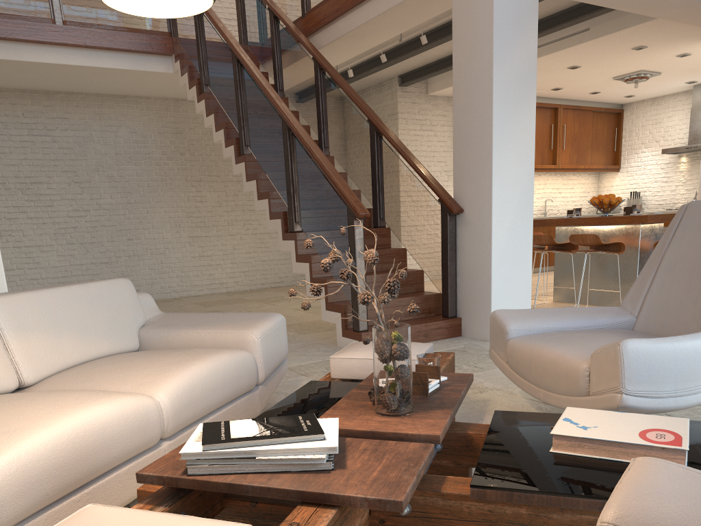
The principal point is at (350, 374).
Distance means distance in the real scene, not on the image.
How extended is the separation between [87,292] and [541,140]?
903 centimetres

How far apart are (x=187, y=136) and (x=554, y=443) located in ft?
28.4

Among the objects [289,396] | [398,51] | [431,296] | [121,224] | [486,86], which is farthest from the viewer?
[121,224]

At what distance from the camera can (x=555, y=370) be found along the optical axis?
95.2 inches

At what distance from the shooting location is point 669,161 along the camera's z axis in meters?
10.2

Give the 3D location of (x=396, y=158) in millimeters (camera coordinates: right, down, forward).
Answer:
(407, -1929, 5339)

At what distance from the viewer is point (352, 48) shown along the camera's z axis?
664 centimetres

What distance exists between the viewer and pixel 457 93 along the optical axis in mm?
4634

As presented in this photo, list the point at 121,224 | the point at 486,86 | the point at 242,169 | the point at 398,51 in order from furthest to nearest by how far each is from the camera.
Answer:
the point at 121,224
the point at 398,51
the point at 242,169
the point at 486,86

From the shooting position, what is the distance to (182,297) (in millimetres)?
9179

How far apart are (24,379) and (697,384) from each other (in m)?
2.62

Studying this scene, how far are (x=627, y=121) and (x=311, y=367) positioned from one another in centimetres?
947

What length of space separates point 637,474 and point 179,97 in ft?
30.1

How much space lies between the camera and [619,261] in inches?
236

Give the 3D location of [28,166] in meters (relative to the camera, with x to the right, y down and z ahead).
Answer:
(-4.26, -2.75, 7.89)

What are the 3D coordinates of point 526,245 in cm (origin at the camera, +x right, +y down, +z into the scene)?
(141, -103, 478)

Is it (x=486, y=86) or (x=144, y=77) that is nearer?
(x=486, y=86)

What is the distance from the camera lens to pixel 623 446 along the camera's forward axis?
153cm

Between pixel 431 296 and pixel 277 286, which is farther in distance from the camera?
pixel 277 286

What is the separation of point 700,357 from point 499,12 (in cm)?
325

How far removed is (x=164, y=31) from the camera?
7.14 m

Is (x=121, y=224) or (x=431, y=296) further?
(x=121, y=224)

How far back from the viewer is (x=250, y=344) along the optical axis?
295 centimetres
